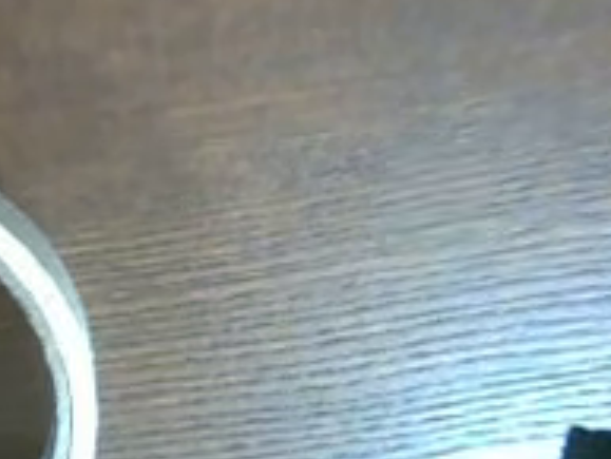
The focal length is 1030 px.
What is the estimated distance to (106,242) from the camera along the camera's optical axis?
0.198 metres

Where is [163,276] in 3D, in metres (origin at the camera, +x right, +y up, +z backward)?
(-0.028, -0.009, -0.202)

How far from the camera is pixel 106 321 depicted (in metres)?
0.202

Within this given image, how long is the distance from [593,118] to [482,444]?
0.068 m

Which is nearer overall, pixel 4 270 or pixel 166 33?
pixel 4 270

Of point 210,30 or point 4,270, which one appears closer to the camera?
point 4,270

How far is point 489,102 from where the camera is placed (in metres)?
0.210

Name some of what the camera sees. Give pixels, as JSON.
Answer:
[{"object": "white tape roll", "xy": [58, 406]}]

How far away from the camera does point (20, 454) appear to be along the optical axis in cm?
20.3

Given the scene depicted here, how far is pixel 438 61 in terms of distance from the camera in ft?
0.675

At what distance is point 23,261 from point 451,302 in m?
0.088

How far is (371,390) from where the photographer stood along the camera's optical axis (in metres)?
0.217

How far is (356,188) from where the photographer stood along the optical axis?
0.207m

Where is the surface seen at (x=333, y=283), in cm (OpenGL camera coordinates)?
(0.5, -1.0, -21.0)

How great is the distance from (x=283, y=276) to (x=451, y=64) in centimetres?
5.2

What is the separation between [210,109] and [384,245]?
4.4 cm

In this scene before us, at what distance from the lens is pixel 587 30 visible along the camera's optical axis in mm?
211
